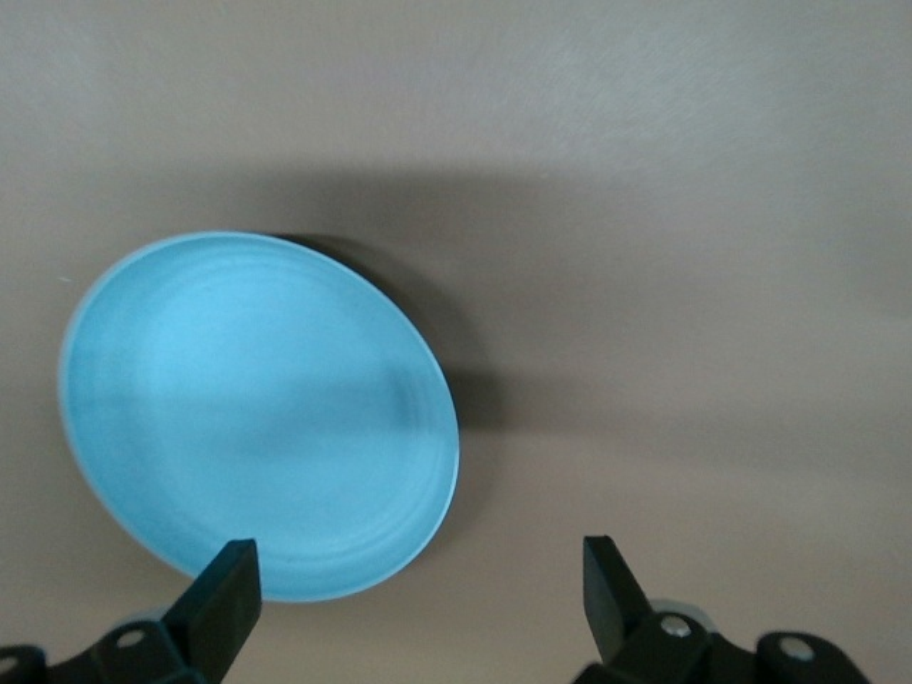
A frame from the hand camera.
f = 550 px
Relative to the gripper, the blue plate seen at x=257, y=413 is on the left.
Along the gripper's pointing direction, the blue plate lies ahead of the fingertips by 12.5 centimetres.
